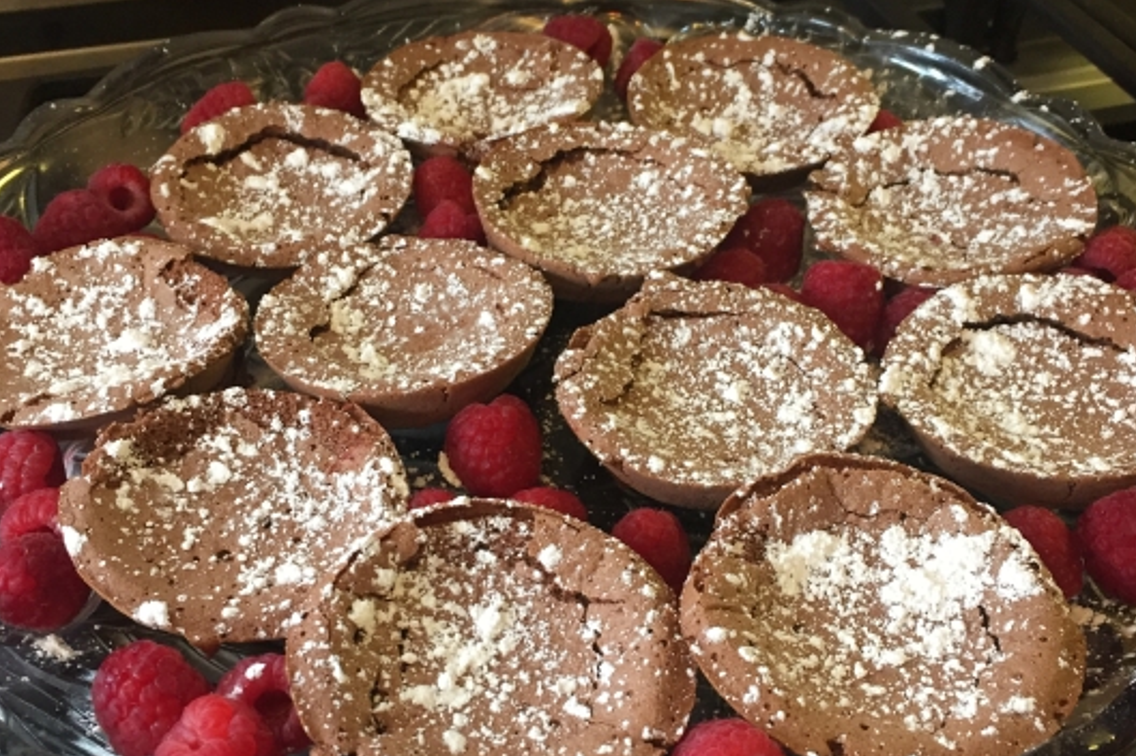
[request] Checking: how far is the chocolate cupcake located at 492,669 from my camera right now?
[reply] It's roughly 36.0 cm from the lens.
